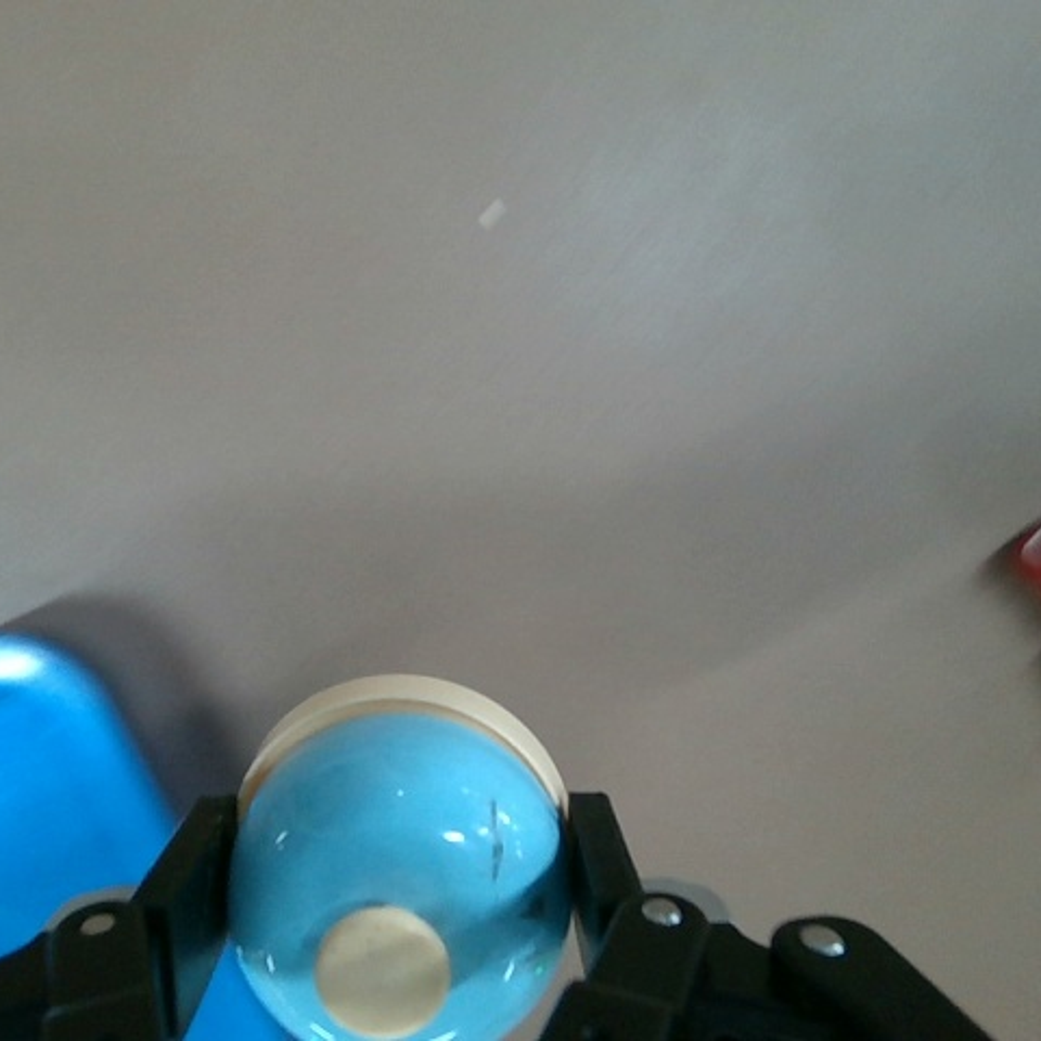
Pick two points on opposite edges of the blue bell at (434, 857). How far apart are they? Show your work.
Actual size ≈ 5.5 cm
Endpoints: (233, 857), (569, 857)
Apparent size = 569 - 233 = 336 px
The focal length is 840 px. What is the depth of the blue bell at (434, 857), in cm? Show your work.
Distance = focal length * actual size / apparent size = 840 * 5.5 / 336 = 13.8 cm
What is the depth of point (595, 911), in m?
0.122
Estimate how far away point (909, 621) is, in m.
0.273
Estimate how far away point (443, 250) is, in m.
0.261
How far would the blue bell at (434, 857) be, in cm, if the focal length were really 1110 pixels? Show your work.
Distance = focal length * actual size / apparent size = 1110 * 5.5 / 336 = 18.2 cm
